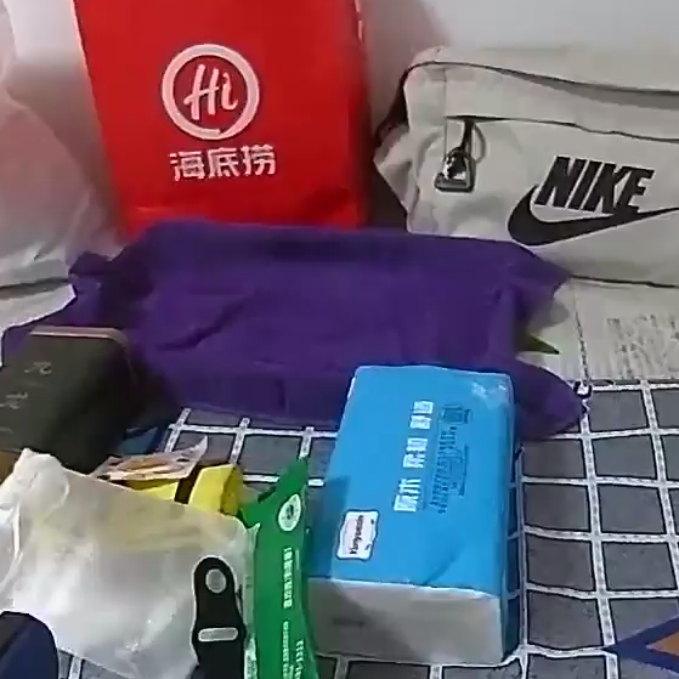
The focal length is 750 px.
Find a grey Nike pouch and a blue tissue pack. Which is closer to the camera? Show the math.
Grey Nike pouch: pixel (612, 162), depth ≈ 55.4 cm
Blue tissue pack: pixel (417, 497), depth ≈ 33.4 cm
Comparison: 33.4 < 55.4
Closer: blue tissue pack
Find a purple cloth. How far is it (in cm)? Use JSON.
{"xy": [261, 321], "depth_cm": 56.6}
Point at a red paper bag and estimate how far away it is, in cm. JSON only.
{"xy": [227, 63], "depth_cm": 55.9}
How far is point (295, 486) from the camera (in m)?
0.331
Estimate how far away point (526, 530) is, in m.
0.387
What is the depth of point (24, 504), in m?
0.315
